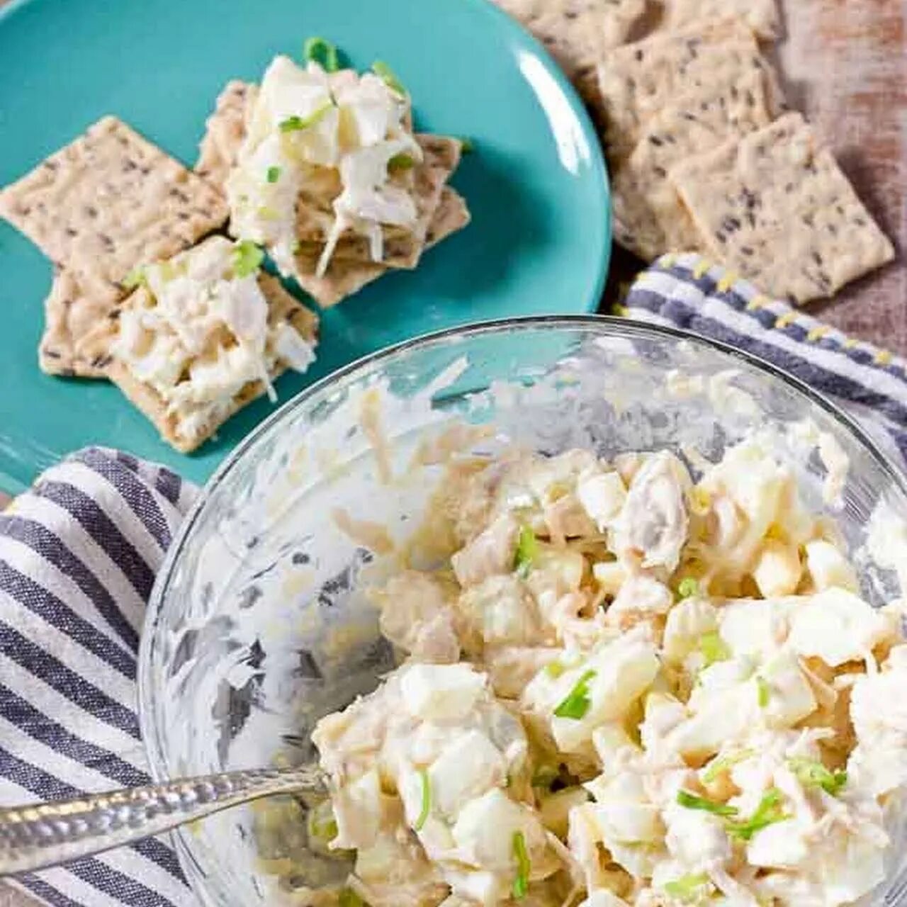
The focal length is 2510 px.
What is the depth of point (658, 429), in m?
0.577
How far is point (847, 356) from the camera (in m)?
0.635
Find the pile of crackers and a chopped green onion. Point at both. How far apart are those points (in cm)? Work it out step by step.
Pile of crackers: pixel (318, 206), depth ≈ 66.1 cm
Chopped green onion: pixel (759, 816), depth ≈ 50.7 cm
Difference across the image ≈ 16.9 cm
Depth difference = 66.1 - 50.7 = 15.4 cm
Straight-line distance = sqrt(difference across the image^2 + depth difference^2) = sqrt(16.9^2 + 15.4^2) = 22.9 cm
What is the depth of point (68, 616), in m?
0.596
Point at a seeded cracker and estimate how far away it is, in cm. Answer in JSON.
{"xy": [782, 213], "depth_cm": 67.9}
